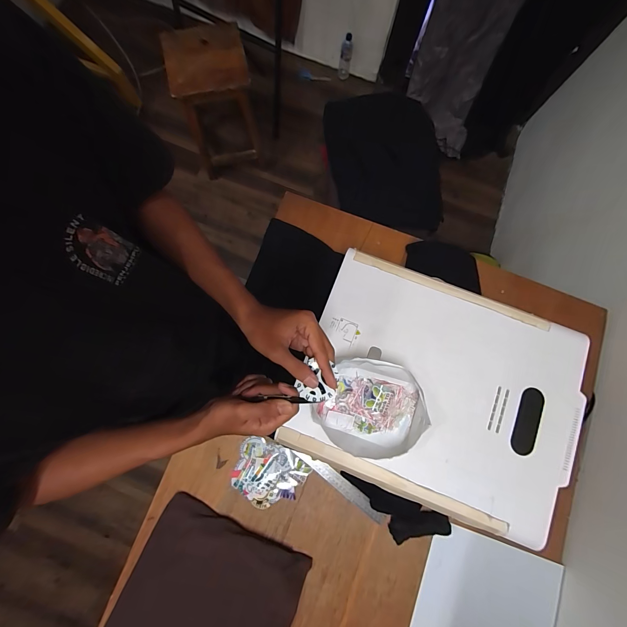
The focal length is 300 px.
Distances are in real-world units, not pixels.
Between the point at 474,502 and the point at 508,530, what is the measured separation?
73mm

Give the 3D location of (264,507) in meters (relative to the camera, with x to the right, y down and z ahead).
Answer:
(-0.110, 0.434, 0.673)

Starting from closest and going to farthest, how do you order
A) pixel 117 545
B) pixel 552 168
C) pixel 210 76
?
pixel 210 76 → pixel 117 545 → pixel 552 168

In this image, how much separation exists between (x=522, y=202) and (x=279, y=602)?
203.8cm

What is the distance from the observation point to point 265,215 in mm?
1638

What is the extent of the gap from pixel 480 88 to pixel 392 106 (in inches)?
41.38

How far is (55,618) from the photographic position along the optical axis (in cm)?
130.6

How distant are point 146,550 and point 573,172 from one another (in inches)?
88.17

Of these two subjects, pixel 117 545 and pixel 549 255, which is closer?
pixel 117 545

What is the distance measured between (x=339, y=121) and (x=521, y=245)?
1252 mm

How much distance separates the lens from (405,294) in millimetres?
599

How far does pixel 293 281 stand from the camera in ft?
2.414

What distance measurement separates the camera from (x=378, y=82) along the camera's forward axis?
1860 millimetres

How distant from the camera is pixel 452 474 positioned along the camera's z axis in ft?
1.750

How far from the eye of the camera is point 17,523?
1.335m

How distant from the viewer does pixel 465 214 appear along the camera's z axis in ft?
5.862

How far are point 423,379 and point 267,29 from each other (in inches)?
77.89

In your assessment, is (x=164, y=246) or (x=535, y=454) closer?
(x=164, y=246)

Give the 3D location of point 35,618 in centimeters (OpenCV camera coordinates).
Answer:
(-120.7, 132.4, 130.4)

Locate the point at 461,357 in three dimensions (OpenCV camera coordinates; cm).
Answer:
(28.9, 8.5, 58.5)

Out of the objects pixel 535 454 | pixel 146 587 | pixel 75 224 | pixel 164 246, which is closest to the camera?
pixel 75 224

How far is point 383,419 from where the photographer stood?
54.0cm

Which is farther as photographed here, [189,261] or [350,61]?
[350,61]
